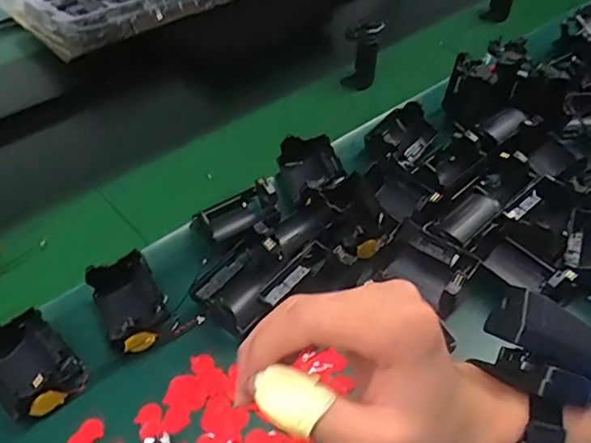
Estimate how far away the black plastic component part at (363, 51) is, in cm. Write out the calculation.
Edges: (367, 22), (352, 90)
Real span ~ 9.0 cm
Span in the image = sqrt((367 - 352)**2 + (90 - 22)**2) = 70 px
Focal length ~ 550 px
Depth = focal length * real span / span in the image = 550 * 9.0 / 70 = 70.7 cm
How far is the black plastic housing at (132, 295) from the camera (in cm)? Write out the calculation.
Edges: (114, 262), (147, 349)
Real span ~ 7.2 cm
Span in the image = sqrt((147 - 114)**2 + (349 - 262)**2) = 93 px
Depth = focal length * real span / span in the image = 550 * 7.2 / 93 = 42.6 cm
